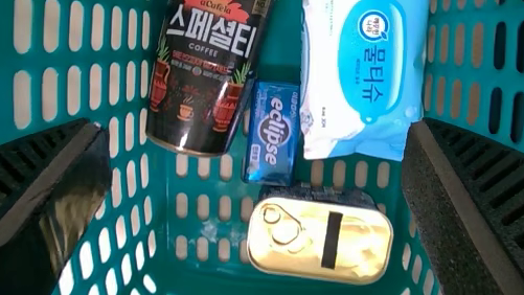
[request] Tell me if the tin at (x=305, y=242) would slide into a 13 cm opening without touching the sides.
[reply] Yes.
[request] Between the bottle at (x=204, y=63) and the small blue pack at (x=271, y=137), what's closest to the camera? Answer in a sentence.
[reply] Measured from the camera, the closer of the bottle at (x=204, y=63) and the small blue pack at (x=271, y=137) is the bottle.
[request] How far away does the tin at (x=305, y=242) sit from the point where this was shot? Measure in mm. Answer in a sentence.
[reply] The range from the camera to the tin at (x=305, y=242) is 285 mm.
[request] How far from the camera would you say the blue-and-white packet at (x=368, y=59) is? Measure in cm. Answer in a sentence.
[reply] Looking through the camera, the blue-and-white packet at (x=368, y=59) is about 27 cm away.
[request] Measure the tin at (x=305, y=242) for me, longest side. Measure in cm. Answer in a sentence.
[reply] A ruler laid along the tin at (x=305, y=242) would read about 10 cm.
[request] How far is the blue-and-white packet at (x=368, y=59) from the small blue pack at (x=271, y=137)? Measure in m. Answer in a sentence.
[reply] The segment joining the blue-and-white packet at (x=368, y=59) and the small blue pack at (x=271, y=137) has a length of 0.09 m.
